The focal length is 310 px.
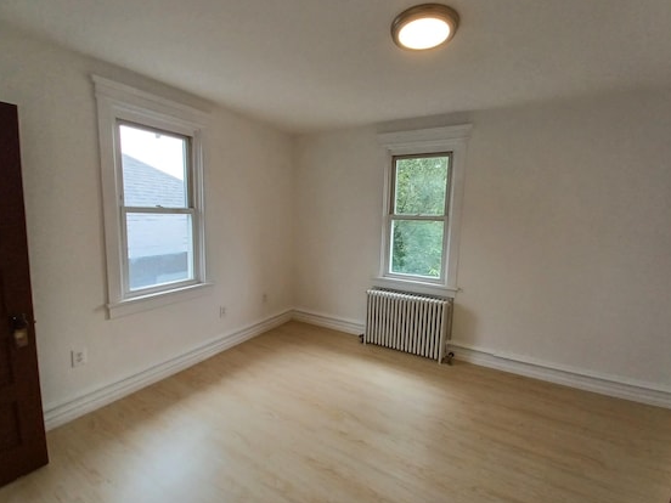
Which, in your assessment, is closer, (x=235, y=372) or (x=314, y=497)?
(x=314, y=497)

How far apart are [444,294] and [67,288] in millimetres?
3081

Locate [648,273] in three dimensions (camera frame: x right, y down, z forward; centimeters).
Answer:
(242, 17, 235)

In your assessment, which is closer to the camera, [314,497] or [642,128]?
[314,497]

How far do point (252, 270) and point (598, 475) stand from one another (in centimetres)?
318

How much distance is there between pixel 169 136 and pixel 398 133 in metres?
2.15

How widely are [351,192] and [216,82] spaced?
174cm

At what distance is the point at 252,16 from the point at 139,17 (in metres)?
0.60

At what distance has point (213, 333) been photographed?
122 inches

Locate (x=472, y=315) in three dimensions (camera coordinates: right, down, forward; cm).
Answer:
(135, 63, 303)

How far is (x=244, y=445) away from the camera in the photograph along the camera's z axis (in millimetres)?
1927

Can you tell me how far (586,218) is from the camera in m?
2.48

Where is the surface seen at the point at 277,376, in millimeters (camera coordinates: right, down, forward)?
(-506, 1096, 2727)

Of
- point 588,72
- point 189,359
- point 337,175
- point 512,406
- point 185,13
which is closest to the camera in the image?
point 185,13

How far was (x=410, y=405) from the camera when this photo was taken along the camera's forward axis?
7.78 ft

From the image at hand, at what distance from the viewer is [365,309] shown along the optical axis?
3598 millimetres

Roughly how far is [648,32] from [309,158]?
2935 mm

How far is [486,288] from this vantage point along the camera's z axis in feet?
9.65

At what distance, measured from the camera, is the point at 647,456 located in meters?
1.89

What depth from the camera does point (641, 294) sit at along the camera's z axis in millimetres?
2381

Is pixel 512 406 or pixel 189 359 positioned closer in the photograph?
pixel 512 406

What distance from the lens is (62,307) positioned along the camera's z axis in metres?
2.02

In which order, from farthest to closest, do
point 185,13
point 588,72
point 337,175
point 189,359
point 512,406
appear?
point 337,175 → point 189,359 → point 512,406 → point 588,72 → point 185,13
